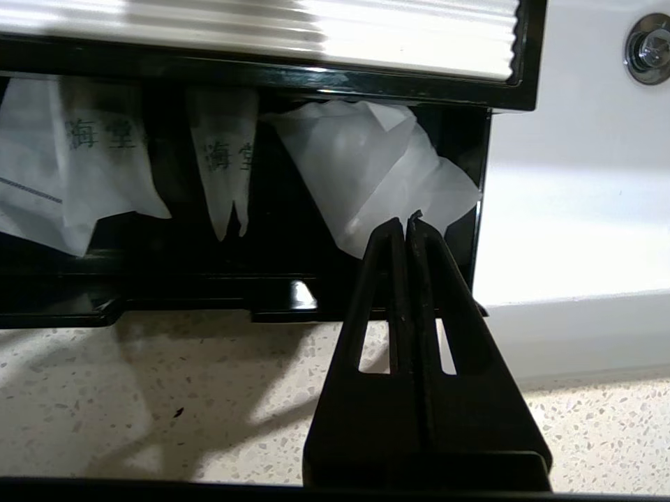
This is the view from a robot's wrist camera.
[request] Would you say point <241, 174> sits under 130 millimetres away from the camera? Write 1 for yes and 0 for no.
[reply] 0
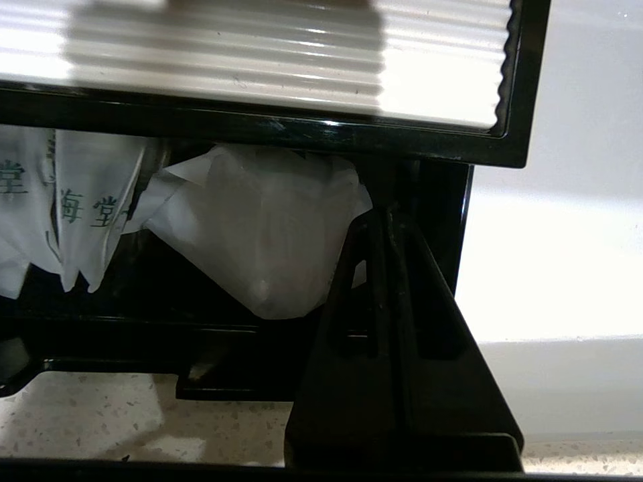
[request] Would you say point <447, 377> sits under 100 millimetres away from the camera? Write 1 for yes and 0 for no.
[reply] 1
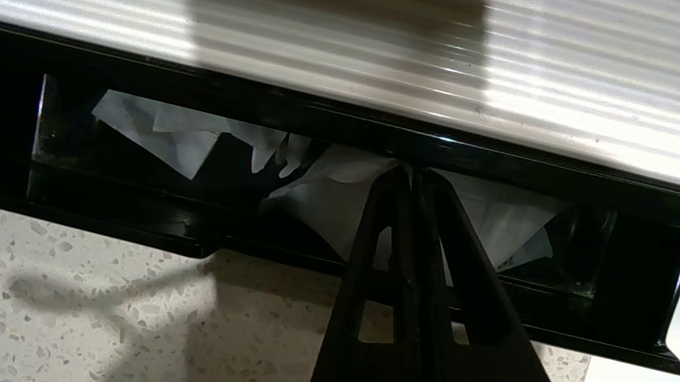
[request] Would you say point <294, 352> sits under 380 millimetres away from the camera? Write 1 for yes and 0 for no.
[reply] 1
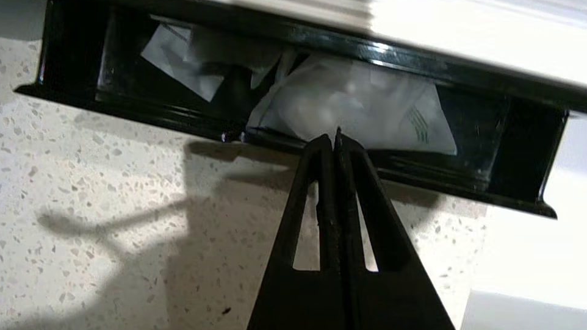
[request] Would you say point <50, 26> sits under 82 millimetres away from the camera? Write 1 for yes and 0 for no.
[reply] 0
